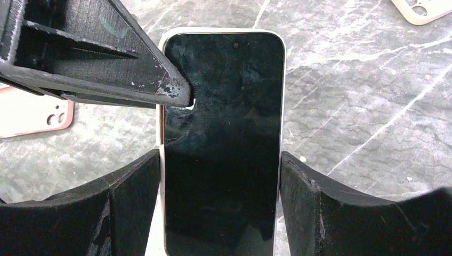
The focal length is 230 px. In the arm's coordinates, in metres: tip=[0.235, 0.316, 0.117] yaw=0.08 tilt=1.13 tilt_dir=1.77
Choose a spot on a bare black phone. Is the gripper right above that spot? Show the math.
Bare black phone: at (220, 133)
Going straight down, the gripper lands at: (221, 155)
Gap right in the image: about 0.006 m
Gap up in the image: about 0.010 m
Image right, in the arm's axes = (cos(yaw), sin(yaw)) = (cos(0.08), sin(0.08)) = (0.997, 0.080)
Image up, in the arm's axes = (-sin(yaw), cos(yaw)) = (-0.080, 0.997)
Move = gap right * image right + gap up * image up = 0.006 * (0.997, 0.080) + 0.010 * (-0.080, 0.997) = (0.005, 0.010) m
Goal = tip + move = (0.235, 0.316) + (0.005, 0.010) = (0.240, 0.326) m
Length of the move = sqrt(0.005^2 + 0.010^2) = 0.011 m
Lined up (within 0.02 m)? 0.011 < 0.02, so yes
